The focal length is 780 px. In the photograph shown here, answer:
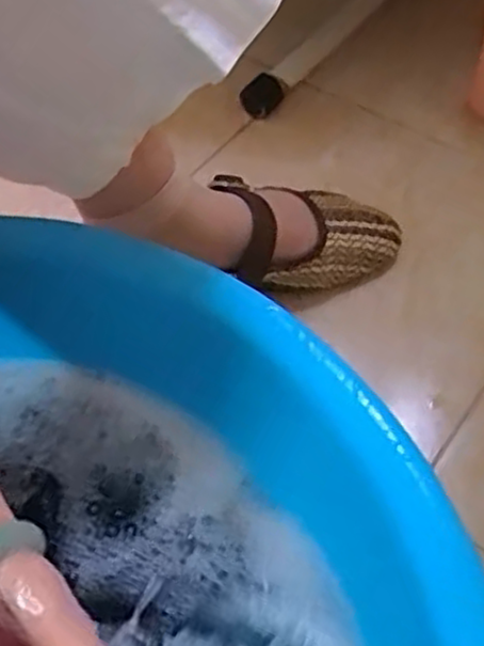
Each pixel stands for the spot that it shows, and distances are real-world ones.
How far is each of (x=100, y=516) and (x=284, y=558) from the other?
0.101 metres

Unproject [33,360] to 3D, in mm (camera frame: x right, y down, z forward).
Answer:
(-125, 22, 465)

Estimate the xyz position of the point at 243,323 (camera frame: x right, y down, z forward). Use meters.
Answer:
(0.001, 0.000, 0.381)

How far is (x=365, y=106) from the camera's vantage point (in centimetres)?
72.5

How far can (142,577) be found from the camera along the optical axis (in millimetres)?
415

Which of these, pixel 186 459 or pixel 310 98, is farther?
pixel 310 98

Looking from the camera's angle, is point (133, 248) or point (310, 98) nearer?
point (133, 248)

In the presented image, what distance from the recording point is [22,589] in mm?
313

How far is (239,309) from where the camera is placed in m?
0.383

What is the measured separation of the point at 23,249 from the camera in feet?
1.344

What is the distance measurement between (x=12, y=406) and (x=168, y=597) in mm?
141

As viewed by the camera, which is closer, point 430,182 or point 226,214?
point 226,214

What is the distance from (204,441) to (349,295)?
203 mm

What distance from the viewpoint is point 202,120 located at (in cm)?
69.2

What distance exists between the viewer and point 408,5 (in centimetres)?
83.1

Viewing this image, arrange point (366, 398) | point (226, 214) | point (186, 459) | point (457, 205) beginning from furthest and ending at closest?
point (457, 205) → point (226, 214) → point (186, 459) → point (366, 398)

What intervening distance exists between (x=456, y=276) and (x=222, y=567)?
30.6 cm

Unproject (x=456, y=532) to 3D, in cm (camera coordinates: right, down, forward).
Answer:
(8.4, 8.1, 31.8)

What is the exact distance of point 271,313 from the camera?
37.9 cm

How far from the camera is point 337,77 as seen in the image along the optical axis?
739mm

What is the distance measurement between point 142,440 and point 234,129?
0.348 meters

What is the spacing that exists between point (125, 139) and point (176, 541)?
0.216 metres

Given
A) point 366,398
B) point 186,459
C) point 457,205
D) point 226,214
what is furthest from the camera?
point 457,205
